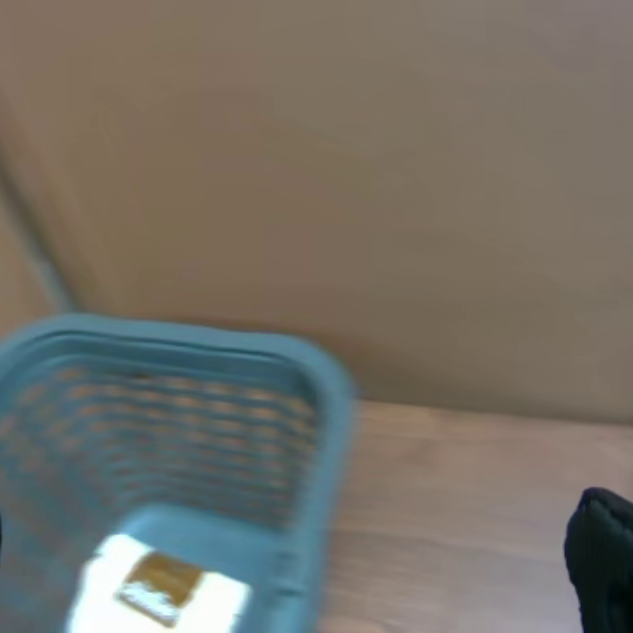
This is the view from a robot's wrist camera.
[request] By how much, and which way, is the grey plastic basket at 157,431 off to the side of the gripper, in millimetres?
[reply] Something like 96 mm to the left.
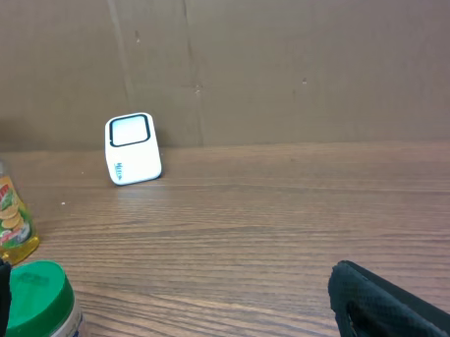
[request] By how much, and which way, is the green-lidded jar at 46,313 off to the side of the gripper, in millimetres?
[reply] Something like 94 mm to the left.
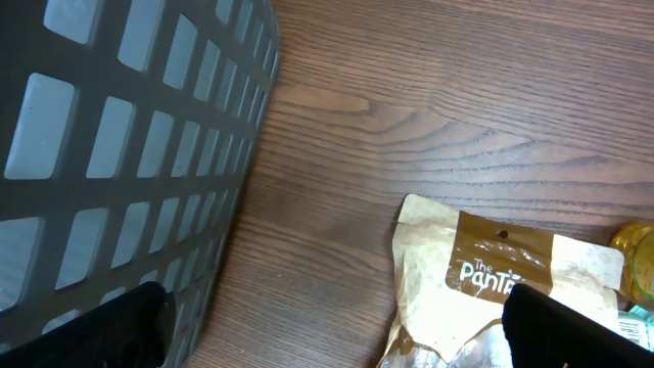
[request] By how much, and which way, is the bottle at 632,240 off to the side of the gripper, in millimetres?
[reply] Something like 213 mm to the right.
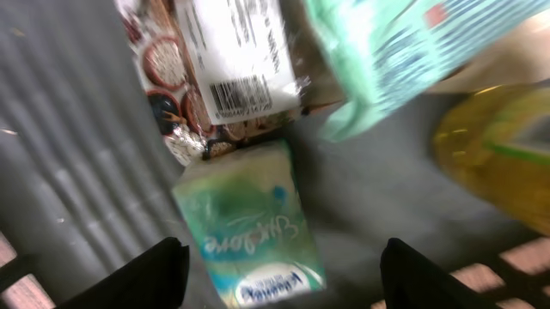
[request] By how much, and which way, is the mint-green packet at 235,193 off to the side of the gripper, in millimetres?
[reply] Something like 15 mm to the left.
